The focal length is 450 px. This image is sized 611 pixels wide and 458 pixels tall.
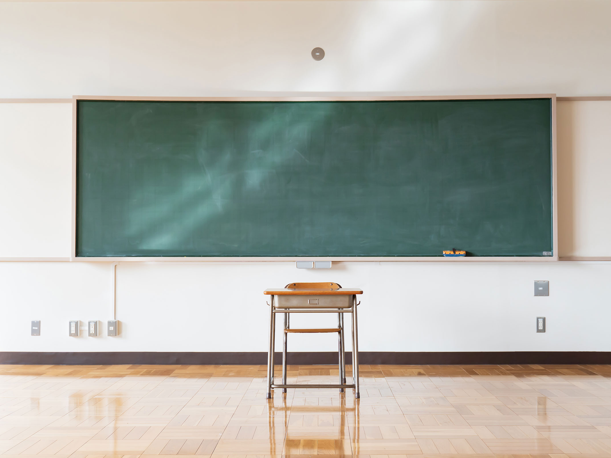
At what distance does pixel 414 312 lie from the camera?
4.03 metres

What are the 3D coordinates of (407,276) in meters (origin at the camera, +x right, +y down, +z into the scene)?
(0.91, 0.43, 4.02)

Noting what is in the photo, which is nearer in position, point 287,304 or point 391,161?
point 287,304

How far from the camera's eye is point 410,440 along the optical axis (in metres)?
2.36

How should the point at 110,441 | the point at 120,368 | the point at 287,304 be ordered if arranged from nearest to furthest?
the point at 110,441
the point at 287,304
the point at 120,368

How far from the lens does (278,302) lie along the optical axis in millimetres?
3111

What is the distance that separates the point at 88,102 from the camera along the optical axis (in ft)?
13.2

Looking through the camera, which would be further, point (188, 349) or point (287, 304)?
point (188, 349)

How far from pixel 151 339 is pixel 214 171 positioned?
5.25ft

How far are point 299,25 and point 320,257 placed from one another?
6.86 ft

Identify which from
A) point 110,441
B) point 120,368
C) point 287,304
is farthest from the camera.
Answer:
point 120,368

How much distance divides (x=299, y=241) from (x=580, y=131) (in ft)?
8.87

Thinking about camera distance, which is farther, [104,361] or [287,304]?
[104,361]

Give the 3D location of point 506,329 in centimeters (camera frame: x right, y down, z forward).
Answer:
(180, 90, 401)

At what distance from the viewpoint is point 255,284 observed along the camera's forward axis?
13.3ft

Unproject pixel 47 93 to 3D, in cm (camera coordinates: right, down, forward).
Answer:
(-231, -121, 409)

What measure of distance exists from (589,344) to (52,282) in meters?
4.83

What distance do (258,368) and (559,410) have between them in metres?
2.28

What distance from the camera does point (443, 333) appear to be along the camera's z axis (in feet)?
13.2

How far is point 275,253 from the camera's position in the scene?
13.1 feet

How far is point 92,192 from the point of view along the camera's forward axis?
402 cm

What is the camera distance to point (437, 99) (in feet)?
13.1

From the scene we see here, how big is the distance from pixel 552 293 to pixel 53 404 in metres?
4.03
